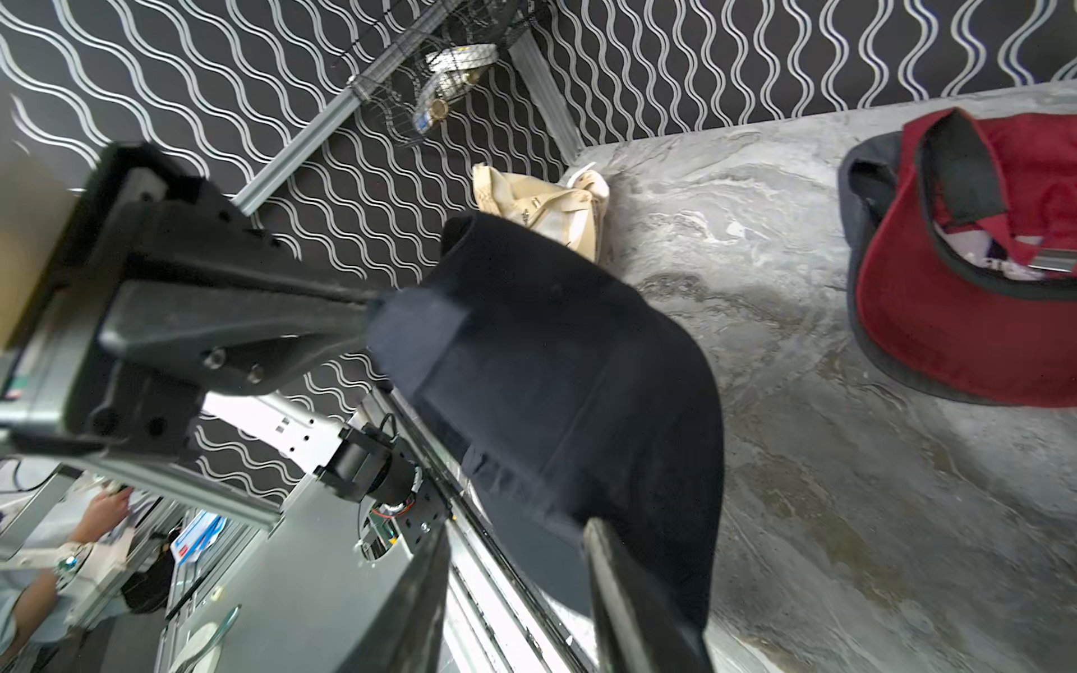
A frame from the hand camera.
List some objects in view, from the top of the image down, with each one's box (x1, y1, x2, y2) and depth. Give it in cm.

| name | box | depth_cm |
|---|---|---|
| black wire basket | [338, 0, 550, 146] | 64.3 |
| beige fabric bag | [473, 164, 609, 261] | 65.1 |

